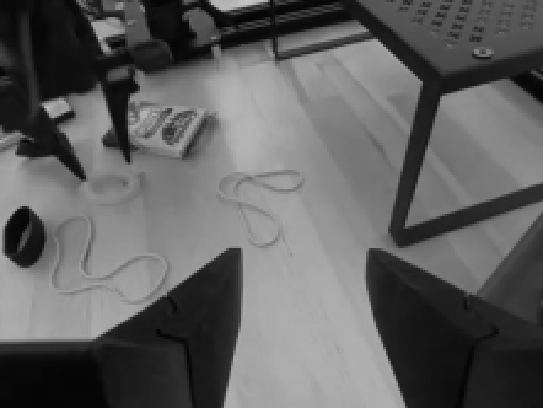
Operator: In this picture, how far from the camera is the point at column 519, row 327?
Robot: 6.3cm.
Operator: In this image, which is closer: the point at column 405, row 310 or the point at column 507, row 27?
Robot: The point at column 405, row 310 is the nearer one.
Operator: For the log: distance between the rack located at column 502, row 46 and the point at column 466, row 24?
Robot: Estimated: 2.8cm.
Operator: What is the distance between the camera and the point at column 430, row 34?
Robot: Close to 20.1cm.
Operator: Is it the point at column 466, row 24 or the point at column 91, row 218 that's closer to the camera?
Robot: It looks like the point at column 466, row 24 is nearer.
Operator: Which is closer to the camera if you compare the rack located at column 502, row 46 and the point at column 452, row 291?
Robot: The point at column 452, row 291 is closest.
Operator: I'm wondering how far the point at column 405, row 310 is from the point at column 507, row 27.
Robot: About 19.5cm.
